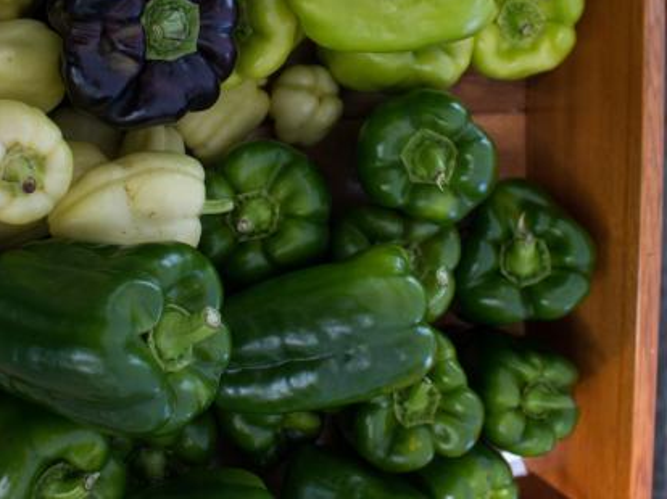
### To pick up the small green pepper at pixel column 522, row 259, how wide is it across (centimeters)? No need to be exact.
8 cm

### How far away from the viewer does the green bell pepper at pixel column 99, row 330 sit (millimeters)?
590 mm

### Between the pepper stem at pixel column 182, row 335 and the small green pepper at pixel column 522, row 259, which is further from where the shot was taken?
the small green pepper

